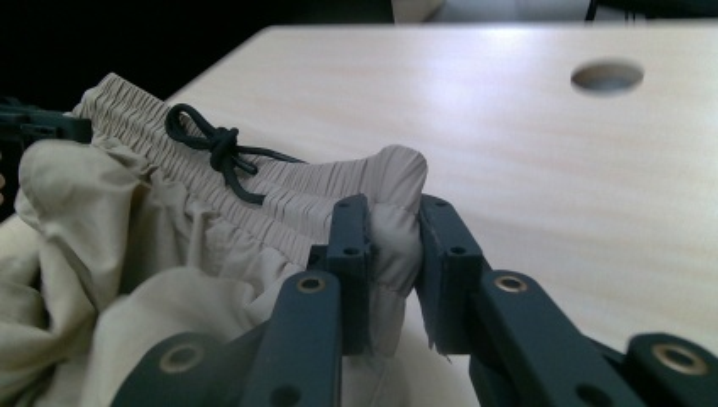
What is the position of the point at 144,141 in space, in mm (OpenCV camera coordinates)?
(-161, -46, 276)

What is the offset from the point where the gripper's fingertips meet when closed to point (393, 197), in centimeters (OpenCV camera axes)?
(0.2, -0.8, 0.0)

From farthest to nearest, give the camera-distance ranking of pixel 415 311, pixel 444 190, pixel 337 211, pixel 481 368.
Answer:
pixel 444 190
pixel 415 311
pixel 337 211
pixel 481 368

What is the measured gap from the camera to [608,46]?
0.340 m

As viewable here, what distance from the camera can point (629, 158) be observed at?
9.78 inches

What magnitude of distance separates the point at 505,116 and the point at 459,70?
0.100 m

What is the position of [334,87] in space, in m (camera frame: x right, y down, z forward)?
(-0.029, -0.140, 0.447)

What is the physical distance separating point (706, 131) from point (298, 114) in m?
0.358

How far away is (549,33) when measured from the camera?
38.4cm

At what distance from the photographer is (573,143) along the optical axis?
273 millimetres

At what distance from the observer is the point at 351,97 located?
0.418 metres

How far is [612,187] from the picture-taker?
0.237m

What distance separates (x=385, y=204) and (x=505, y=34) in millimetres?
386

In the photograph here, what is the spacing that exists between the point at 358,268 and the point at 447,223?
0.027 metres

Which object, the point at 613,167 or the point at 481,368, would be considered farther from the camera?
the point at 613,167

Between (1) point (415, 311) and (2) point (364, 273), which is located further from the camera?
(1) point (415, 311)

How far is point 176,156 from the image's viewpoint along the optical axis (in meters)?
0.262

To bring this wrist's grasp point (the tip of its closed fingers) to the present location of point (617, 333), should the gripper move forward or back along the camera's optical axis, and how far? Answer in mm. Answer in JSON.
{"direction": "forward", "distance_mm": 68}

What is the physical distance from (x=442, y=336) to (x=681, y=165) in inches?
9.72

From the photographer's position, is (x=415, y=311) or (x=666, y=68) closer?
(x=415, y=311)

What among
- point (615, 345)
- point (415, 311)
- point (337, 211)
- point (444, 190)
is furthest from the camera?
point (444, 190)

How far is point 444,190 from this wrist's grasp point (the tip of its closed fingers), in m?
0.177

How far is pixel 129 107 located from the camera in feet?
0.951

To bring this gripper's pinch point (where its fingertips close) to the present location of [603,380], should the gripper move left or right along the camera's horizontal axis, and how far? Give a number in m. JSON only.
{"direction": "right", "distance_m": 0.023}

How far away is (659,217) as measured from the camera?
0.702ft

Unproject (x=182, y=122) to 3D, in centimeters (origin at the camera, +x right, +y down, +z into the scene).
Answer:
(-12.9, -5.8, 26.8)

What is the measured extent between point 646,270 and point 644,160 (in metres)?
0.088
